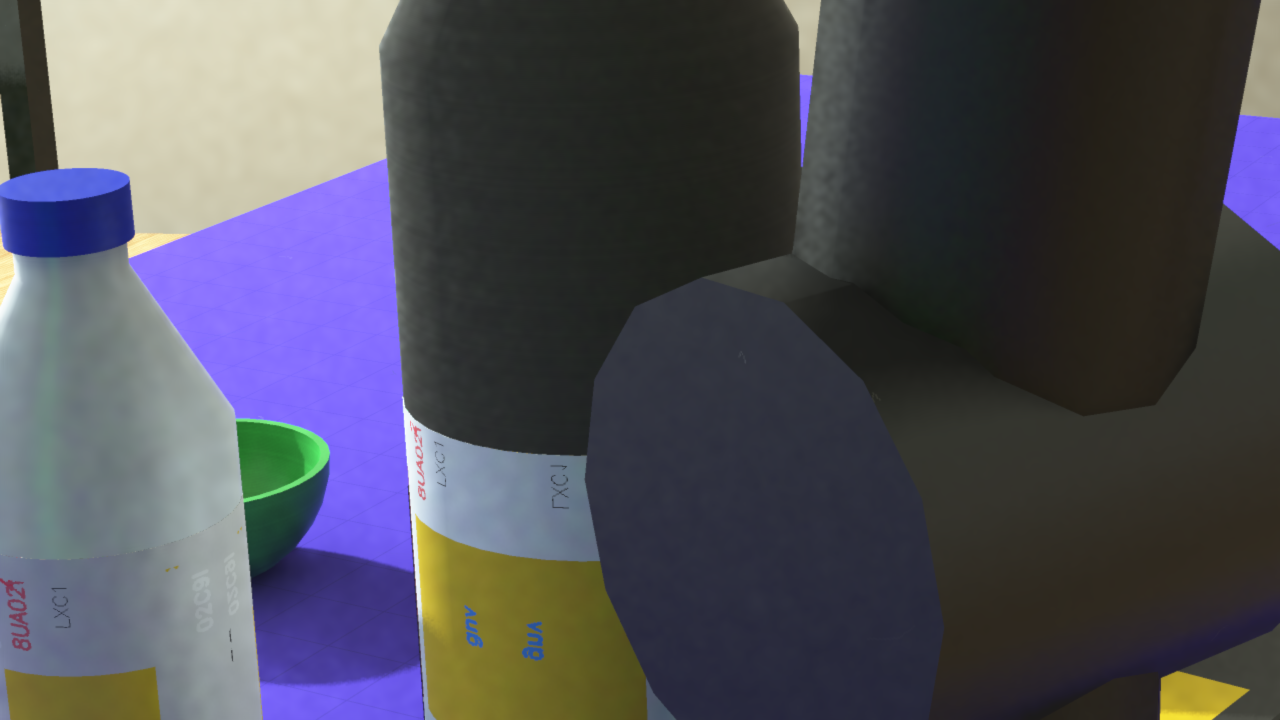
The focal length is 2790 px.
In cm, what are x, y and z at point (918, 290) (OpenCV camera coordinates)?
(4.7, -1.2, 46.8)

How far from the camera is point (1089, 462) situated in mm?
474

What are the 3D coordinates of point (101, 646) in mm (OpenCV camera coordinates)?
(-123, 65, 636)

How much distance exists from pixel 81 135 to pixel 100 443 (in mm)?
3253

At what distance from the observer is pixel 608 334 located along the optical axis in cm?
55.9

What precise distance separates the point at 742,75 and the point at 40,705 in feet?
0.74

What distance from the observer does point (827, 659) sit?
48.1 cm

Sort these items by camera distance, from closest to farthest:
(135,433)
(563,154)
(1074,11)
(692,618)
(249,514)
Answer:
(1074,11) < (692,618) < (563,154) < (135,433) < (249,514)

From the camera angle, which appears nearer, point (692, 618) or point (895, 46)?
point (895, 46)

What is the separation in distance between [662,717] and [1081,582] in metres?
0.14

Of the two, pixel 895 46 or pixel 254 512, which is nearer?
pixel 895 46

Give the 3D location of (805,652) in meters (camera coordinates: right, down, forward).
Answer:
(0.029, 0.051, 0.485)

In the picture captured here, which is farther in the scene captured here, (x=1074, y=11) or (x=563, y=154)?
(x=563, y=154)

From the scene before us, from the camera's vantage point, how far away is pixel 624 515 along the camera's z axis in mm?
520

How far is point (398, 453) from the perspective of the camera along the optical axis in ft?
3.36

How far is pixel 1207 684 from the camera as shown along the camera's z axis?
72.3 centimetres

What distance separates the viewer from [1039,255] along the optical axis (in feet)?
1.51

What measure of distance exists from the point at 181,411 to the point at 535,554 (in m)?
0.11

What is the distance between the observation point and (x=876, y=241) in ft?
1.54

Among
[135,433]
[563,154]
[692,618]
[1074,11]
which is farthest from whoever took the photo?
[135,433]

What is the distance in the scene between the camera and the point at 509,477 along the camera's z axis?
574mm

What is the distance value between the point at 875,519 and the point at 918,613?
0.02 meters

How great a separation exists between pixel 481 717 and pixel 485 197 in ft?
0.38
